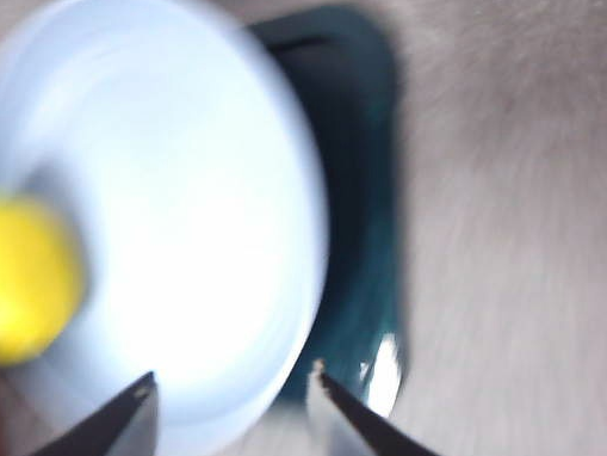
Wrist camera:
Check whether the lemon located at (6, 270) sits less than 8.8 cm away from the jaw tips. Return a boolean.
False
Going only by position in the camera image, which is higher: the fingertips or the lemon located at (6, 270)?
The lemon located at (6, 270)
